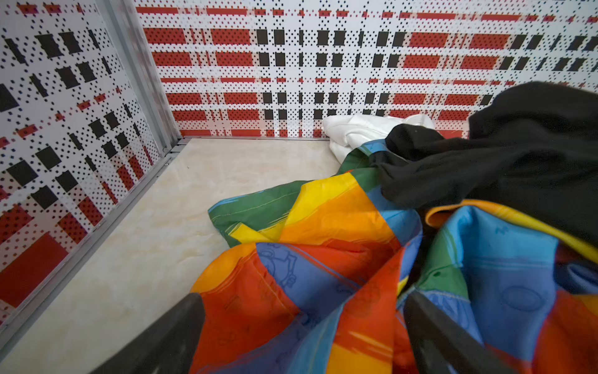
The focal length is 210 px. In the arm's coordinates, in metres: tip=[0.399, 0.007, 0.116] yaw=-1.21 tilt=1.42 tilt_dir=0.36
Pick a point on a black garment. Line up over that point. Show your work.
Black garment: at (524, 164)
Where the gripper would land: (300, 332)
Offset right in the image ≈ 0.139 m
Offset up in the image ≈ 0.063 m
Image right, in the arm's axes = (cos(yaw), sin(yaw)) = (cos(-1.21), sin(-1.21)) = (0.353, -0.936)
Image up, in the arm's axes = (-sin(yaw), cos(yaw)) = (0.936, 0.353)
Move = offset right × image right + offset up × image up = 0.139 × (0.353, -0.936) + 0.063 × (0.936, 0.353) = (0.108, -0.108) m
Goal = tip + move = (0.399, 0.007) + (0.108, -0.108) = (0.507, -0.101) m
Length of the move = √(0.108² + (-0.108)²) = 0.153 m
Lined up to begin with (within 0.02 m)? 0.153 ≥ 0.02, so no
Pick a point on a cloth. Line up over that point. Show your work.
Cloth: at (349, 130)
Where the gripper would land: (300, 332)
Offset right in the image ≈ 0.081 m
Offset up in the image ≈ 0.272 m
Image right, in the arm's axes = (cos(yaw), sin(yaw)) = (cos(-1.21), sin(-1.21)) = (0.353, -0.936)
Image up, in the arm's axes = (-sin(yaw), cos(yaw)) = (0.936, 0.353)
Move = offset right × image right + offset up × image up = 0.081 × (0.353, -0.936) + 0.272 × (0.936, 0.353) = (0.283, 0.020) m
Goal = tip + move = (0.399, 0.007) + (0.283, 0.020) = (0.682, 0.027) m
Length of the move = √(0.283² + 0.020²) = 0.284 m
Lined up to begin with (within 0.02 m)? 0.284 ≥ 0.02, so no
